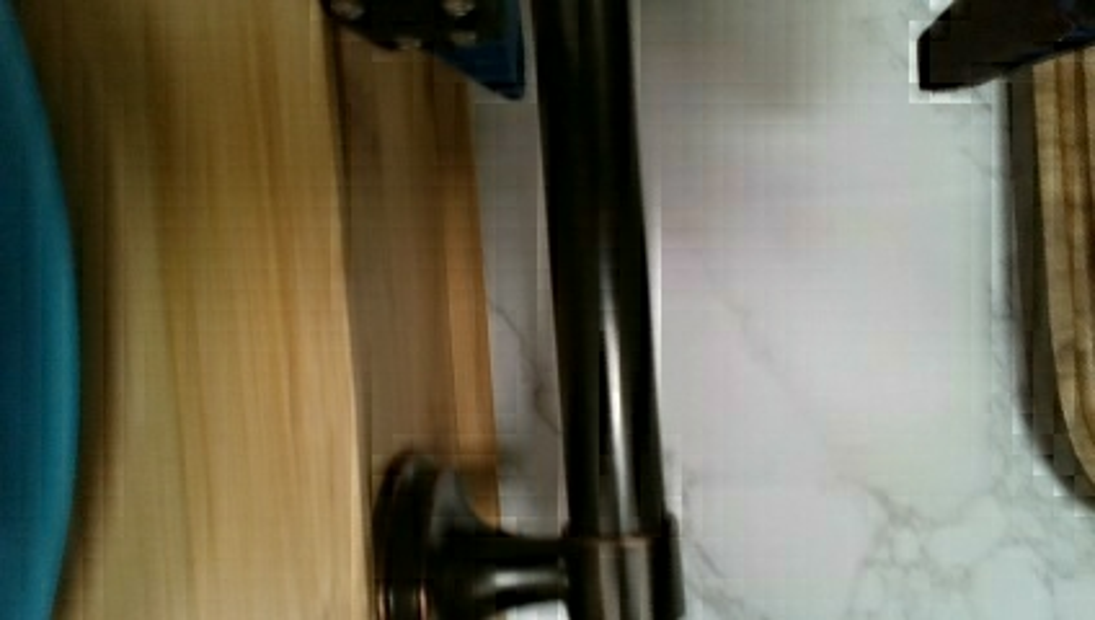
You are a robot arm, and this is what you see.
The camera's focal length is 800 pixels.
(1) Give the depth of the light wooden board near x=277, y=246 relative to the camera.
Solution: 13.0 centimetres from the camera.
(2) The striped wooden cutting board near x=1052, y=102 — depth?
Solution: Around 22.7 centimetres.
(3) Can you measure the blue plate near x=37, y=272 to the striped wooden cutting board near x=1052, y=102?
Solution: Straight line: 24.8 centimetres.
